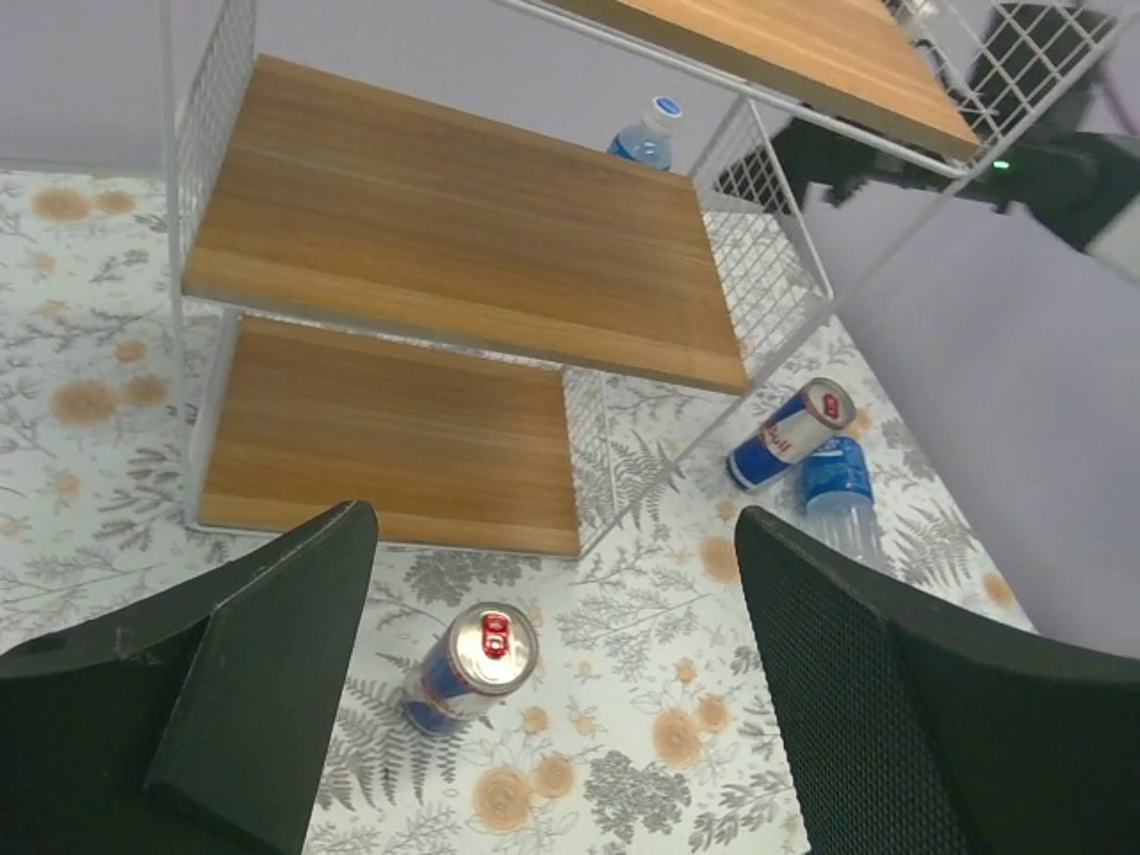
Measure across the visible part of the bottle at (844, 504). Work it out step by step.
Real size ≈ 6.1 cm
Opposite edges: (806, 510), (871, 500)
Size in the image = √((871 - 806)² + (510 - 500)²) = 66 px
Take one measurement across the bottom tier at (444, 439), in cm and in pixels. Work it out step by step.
Real size ≈ 28.6 cm
Opposite edges: (219, 420), (569, 450)
Size in the image = √((569 - 219)² + (450 - 420)²) = 351 px
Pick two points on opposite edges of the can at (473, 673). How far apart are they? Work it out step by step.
Real size ≈ 4.6 cm
Opposite edges: (439, 639), (499, 700)
Size in the image = √((499 - 439)² + (700 - 639)²) = 86 px
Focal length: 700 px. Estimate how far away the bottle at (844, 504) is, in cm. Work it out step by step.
Distance from the camera = focal length × real size / size in the image = 700 × 6.1 / 66 = 64.7 cm
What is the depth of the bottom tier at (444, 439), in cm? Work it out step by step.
Distance from the camera = focal length × real size / size in the image = 700 × 28.6 / 351 = 57.0 cm
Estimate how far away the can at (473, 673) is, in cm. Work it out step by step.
Distance from the camera = focal length × real size / size in the image = 700 × 4.6 / 86 = 37.4 cm
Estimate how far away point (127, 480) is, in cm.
48.7
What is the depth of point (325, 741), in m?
0.123
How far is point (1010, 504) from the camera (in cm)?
80.8
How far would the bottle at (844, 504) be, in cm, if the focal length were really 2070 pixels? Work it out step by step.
Distance from the camera = focal length × real size / size in the image = 2070 × 6.1 / 66 = 191.3 cm
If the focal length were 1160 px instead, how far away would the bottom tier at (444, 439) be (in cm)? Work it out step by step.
Distance from the camera = focal length × real size / size in the image = 1160 × 28.6 / 351 = 94.5 cm
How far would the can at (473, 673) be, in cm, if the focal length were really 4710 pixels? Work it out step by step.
Distance from the camera = focal length × real size / size in the image = 4710 × 4.6 / 86 = 251.9 cm
